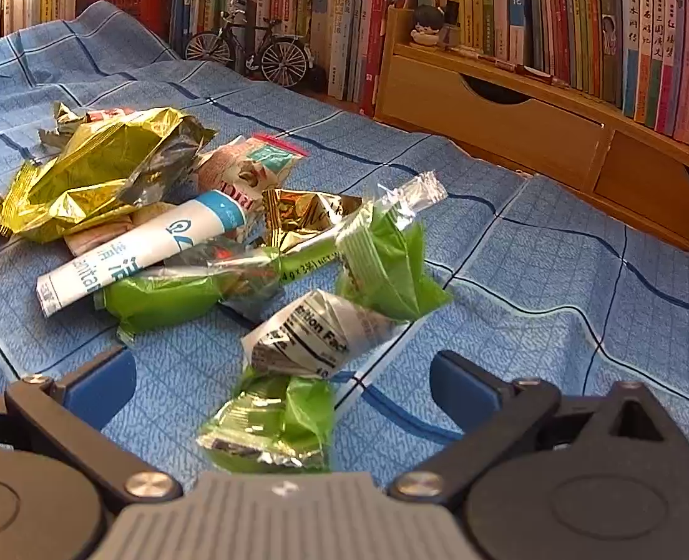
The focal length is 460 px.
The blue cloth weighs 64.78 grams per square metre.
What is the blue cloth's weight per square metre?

64.78 grams

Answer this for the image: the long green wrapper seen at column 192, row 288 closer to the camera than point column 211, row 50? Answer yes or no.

Yes.

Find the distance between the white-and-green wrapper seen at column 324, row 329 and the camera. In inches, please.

6.2 inches.

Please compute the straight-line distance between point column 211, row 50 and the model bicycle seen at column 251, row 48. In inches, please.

2.2 inches.

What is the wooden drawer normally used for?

It is used for storing things.

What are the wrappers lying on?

The wrappers are lying on a blue cloth with dark and white lines.

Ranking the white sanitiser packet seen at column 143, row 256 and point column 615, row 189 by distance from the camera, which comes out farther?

Point column 615, row 189.

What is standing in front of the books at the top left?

A model bicycle

